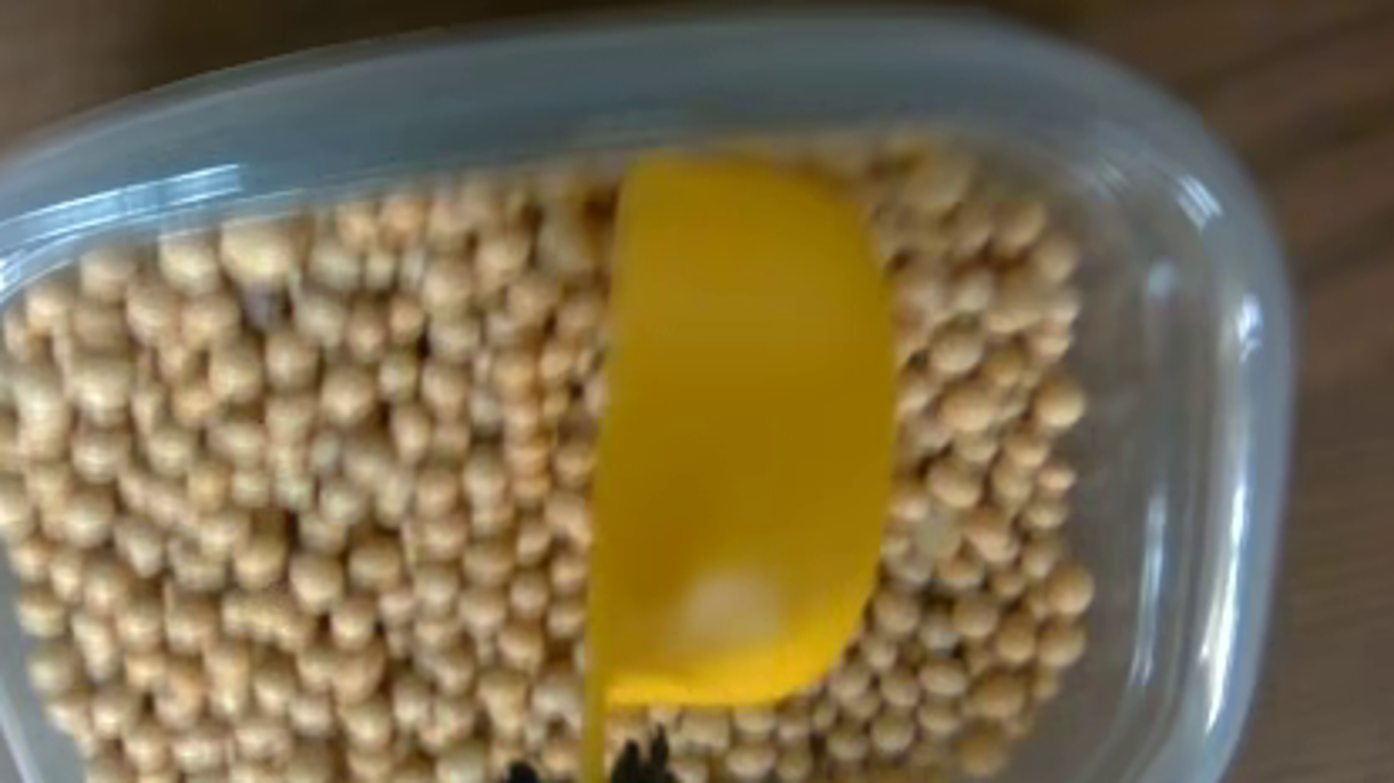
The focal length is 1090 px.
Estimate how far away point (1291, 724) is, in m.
0.224
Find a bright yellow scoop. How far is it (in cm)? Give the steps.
Location: (747, 418)
Edge pixels: (591, 508), (879, 534)
Size in the image = √((879 − 591)² + (534 − 508)²) = 289 px
True size ≈ 3.4 cm
Depth = focal length × true size ÷ size in the image = 1090 × 3.4 ÷ 289 = 12.8 cm
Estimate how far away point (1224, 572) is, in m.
0.126
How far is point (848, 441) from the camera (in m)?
0.123
